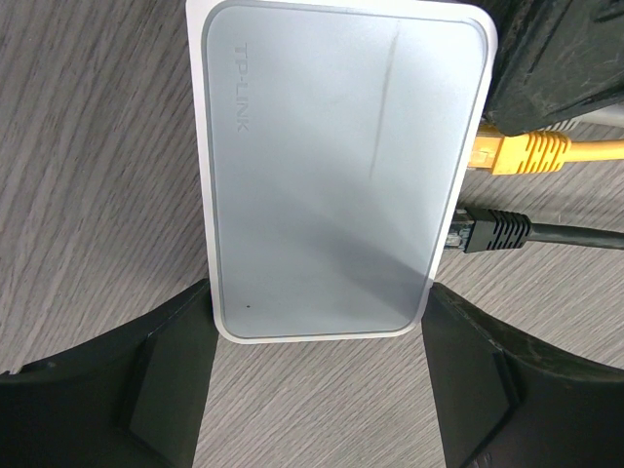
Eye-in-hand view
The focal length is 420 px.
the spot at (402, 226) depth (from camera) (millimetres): 119
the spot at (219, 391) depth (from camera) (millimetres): 188
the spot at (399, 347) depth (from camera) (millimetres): 185
